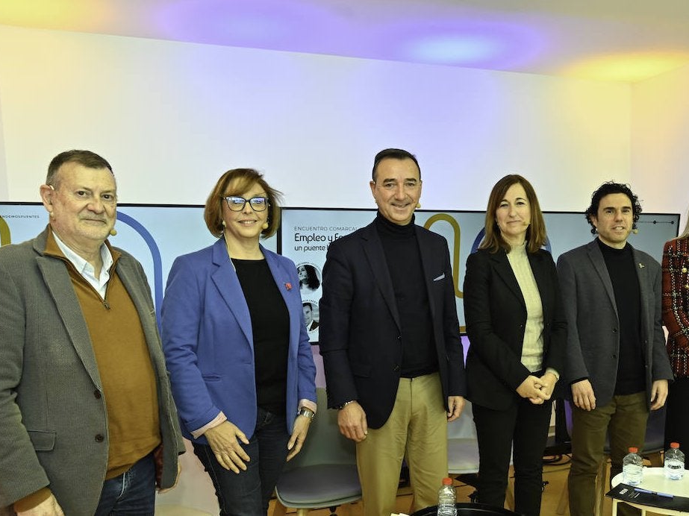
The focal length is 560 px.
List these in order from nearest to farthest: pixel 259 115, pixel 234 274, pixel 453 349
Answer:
pixel 234 274 → pixel 453 349 → pixel 259 115

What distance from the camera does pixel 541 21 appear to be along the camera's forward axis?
3041mm

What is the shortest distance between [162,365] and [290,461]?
135 centimetres

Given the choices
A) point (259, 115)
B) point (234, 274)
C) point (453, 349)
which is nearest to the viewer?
point (234, 274)

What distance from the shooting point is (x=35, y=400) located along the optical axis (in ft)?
4.73

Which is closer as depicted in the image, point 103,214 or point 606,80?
point 103,214

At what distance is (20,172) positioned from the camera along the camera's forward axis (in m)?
3.26

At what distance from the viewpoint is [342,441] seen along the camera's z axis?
9.40 feet

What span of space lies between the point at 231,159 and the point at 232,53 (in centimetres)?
66

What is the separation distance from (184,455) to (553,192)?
10.4 feet

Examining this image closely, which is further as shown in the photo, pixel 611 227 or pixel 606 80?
pixel 606 80

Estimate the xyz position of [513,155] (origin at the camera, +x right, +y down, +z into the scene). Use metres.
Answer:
(1.27, -0.77, 4.10)

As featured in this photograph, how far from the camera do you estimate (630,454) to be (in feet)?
7.48

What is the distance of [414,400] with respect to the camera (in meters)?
2.17

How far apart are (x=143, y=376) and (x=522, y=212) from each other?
1.59m

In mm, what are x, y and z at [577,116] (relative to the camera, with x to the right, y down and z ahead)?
(1812, -1101, 4244)

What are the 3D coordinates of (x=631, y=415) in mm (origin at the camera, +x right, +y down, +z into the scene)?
(1336, 734, 2522)

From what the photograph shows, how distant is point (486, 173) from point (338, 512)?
8.21 ft

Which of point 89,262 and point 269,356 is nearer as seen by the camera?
point 89,262

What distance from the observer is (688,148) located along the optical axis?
3.90 m

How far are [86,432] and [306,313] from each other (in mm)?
1819

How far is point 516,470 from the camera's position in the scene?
2365 mm

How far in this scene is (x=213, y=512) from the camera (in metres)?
3.20
